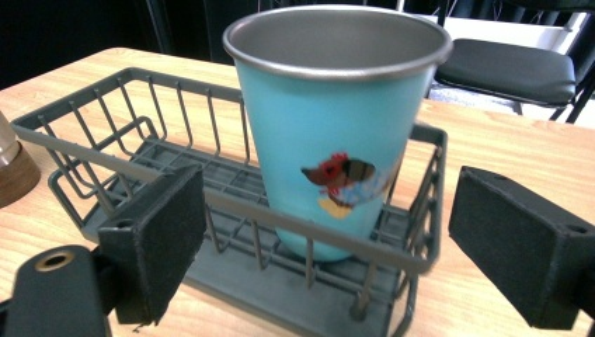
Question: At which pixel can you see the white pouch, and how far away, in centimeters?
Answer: not in view

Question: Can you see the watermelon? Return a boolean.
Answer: false

